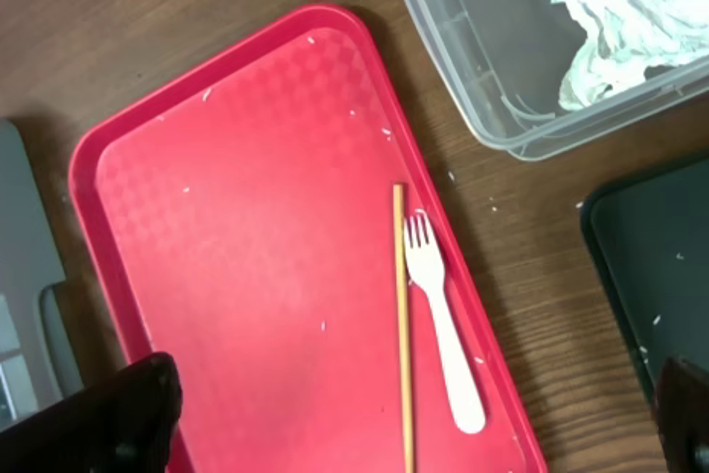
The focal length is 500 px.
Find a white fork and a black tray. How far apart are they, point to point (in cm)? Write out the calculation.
White fork: pixel (426, 266), depth: about 35.2 cm
Black tray: pixel (676, 220), depth: about 32.1 cm
Offset in the image plane: about 16.6 cm
Depth offset = 35.2 - 32.1 = 3.1 cm
Straight-line distance = sqrt(offset in the image plane^2 + depth offset^2) = sqrt(16.6^2 + 3.1^2) = 16.9 cm
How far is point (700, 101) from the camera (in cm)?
31.7
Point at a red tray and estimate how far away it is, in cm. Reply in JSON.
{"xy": [232, 177], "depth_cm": 40.0}
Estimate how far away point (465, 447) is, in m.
0.355
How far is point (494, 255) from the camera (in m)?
0.351
